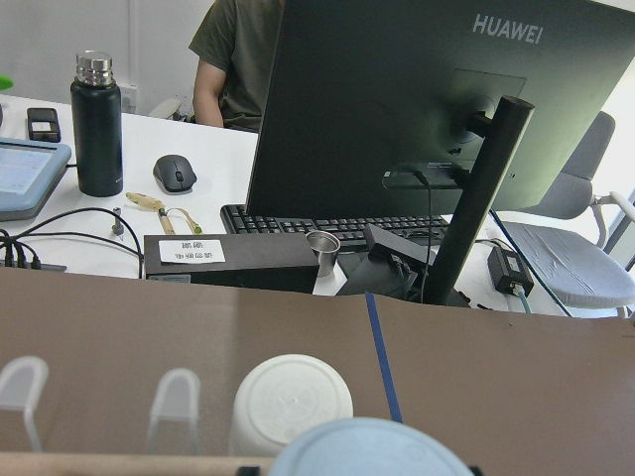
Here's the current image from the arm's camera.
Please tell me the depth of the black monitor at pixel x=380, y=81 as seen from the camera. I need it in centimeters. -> The camera is separated from the black monitor at pixel x=380, y=81 by 50.9 centimeters.
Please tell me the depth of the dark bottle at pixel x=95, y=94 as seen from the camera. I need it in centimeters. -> The camera is separated from the dark bottle at pixel x=95, y=94 by 68.4 centimeters.
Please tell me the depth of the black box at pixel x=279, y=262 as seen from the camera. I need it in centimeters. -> The camera is separated from the black box at pixel x=279, y=262 by 62.3 centimeters.
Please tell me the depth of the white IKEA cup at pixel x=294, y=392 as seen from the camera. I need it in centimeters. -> The camera is separated from the white IKEA cup at pixel x=294, y=392 by 22.6 centimeters.
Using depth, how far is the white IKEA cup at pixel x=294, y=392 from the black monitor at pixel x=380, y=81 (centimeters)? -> The vector from the white IKEA cup at pixel x=294, y=392 to the black monitor at pixel x=380, y=81 has a length of 38.5 centimeters.
